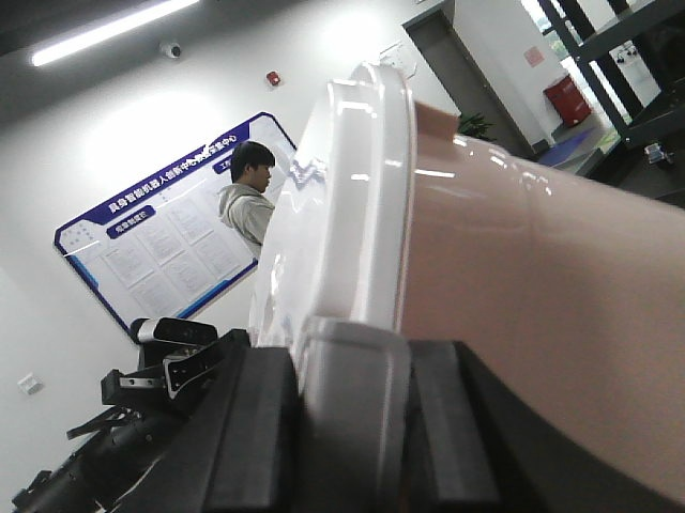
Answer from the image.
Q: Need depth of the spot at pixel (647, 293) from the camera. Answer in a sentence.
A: The camera sees the spot at pixel (647, 293) at a depth of 0.154 meters.
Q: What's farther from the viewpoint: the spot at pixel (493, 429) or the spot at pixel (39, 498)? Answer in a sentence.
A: Of the two, the spot at pixel (493, 429) and the spot at pixel (39, 498), the farther is the spot at pixel (39, 498).
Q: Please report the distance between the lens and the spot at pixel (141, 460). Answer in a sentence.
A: The camera is separated from the spot at pixel (141, 460) by 0.429 meters.
